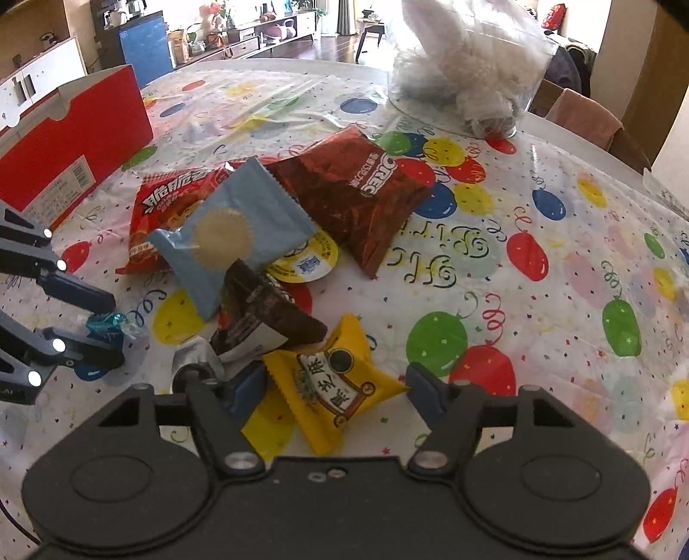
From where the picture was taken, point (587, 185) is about 0.28m away.
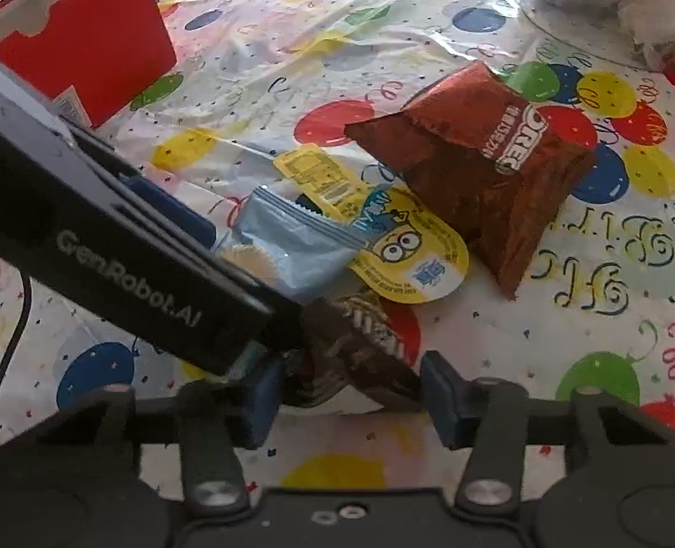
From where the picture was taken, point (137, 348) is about 0.19m away.
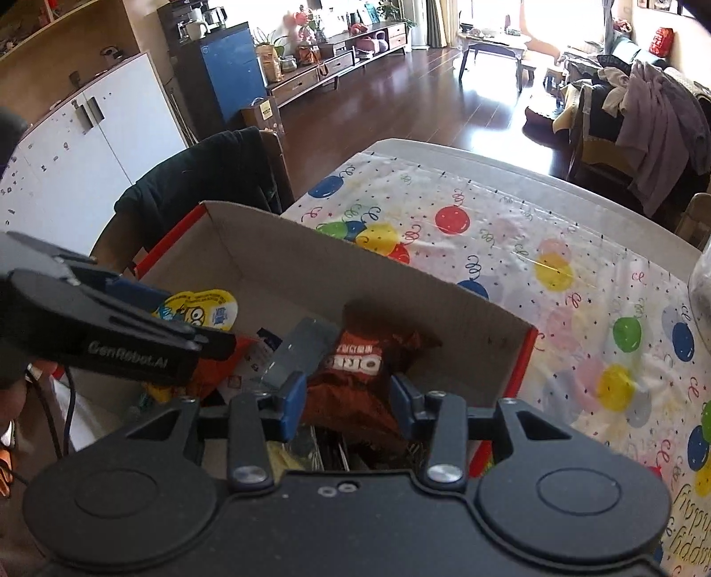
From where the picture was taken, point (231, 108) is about 1.74m away.
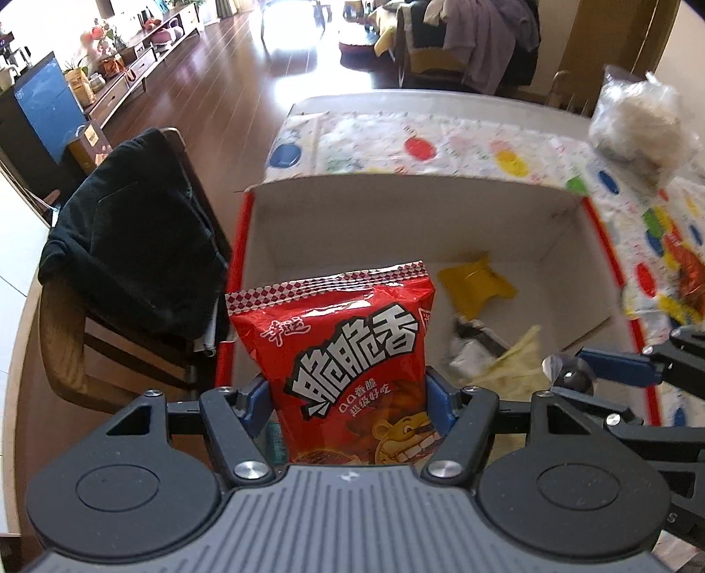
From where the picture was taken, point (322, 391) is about 0.13m away.
